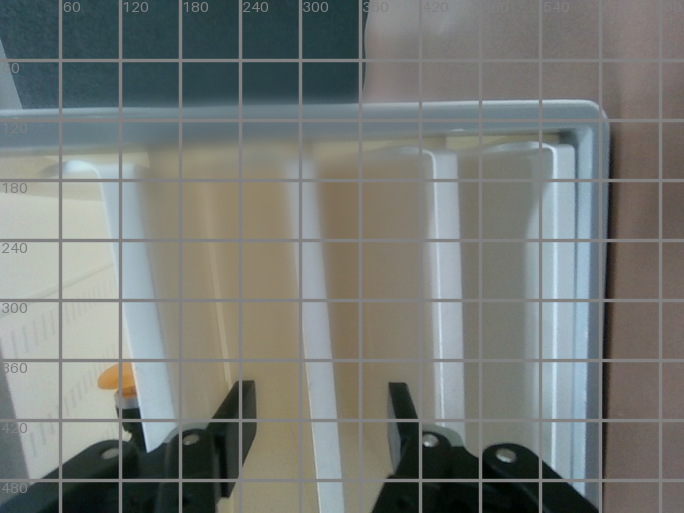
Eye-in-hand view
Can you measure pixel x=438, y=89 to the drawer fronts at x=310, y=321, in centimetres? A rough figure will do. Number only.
28

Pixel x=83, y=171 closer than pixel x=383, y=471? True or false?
True.

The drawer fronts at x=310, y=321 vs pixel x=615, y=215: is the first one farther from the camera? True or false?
False.

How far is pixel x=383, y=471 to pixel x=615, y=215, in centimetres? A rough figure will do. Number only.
19

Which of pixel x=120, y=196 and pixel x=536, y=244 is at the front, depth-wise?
pixel x=120, y=196

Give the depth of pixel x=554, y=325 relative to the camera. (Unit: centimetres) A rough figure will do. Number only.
22

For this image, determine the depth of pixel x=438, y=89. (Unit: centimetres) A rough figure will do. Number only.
37

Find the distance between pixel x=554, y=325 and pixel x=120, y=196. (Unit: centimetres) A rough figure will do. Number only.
21

